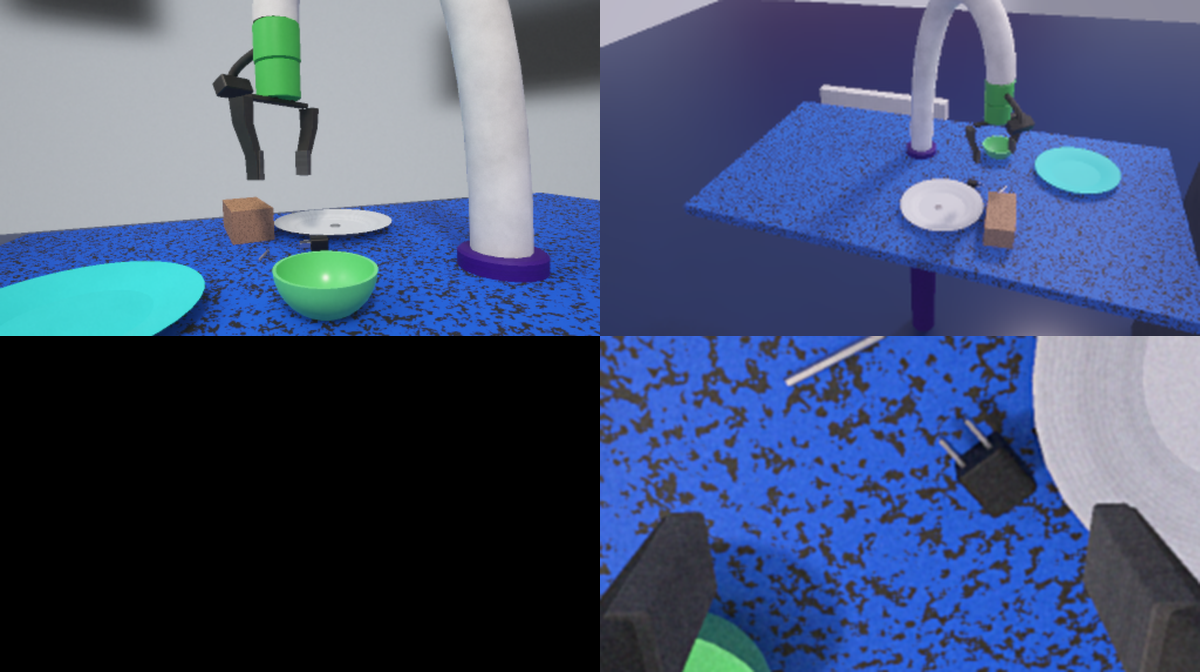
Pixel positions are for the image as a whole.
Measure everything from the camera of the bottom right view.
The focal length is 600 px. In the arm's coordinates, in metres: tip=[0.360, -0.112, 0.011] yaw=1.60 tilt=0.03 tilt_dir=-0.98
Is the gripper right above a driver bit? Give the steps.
Driver bit: pixel (835, 357)
Where the gripper would land: (901, 393)
Error right in the image ~ -0.025 m
Error up in the image ~ 0.017 m
Image right, in the arm's axes = (cos(yaw), sin(yaw)) = (cos(1.60), sin(1.60)) = (-0.029, 1.000)
Image up, in the arm's axes = (-sin(yaw), cos(yaw)) = (-1.000, -0.029)
Move = error right * image right + error up * image up = -0.025 * (-0.029, 1.000) + 0.017 * (-1.000, -0.029) = (-0.016, -0.025) m
Goal = tip + move = (0.360, -0.112) + (-0.016, -0.025) = (0.344, -0.137) m
Length of the move = sqrt((-0.016)**2 + (-0.025)**2) = 0.030 m
Lined up (within 0.02 m)? 0.030 >= 0.02, so no
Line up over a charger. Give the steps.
Charger: pixel (992, 472)
Where the gripper would land: (901, 393)
Error right in the image ~ 0.033 m
Error up in the image ~ -0.026 m
Image right, in the arm's axes = (cos(yaw), sin(yaw)) = (cos(1.60), sin(1.60)) = (-0.029, 1.000)
Image up, in the arm's axes = (-sin(yaw), cos(yaw)) = (-1.000, -0.029)
Move = error right * image right + error up * image up = 0.033 * (-0.029, 1.000) + (-0.026) * (-1.000, -0.029) = (0.025, 0.034) m
Goal = tip + move = (0.360, -0.112) + (0.025, 0.034) = (0.385, -0.078) m
Length of the move = sqrt(0.025**2 + 0.034**2) = 0.042 m
Lined up before moving (within 0.02 m)? 0.042 >= 0.02, so no
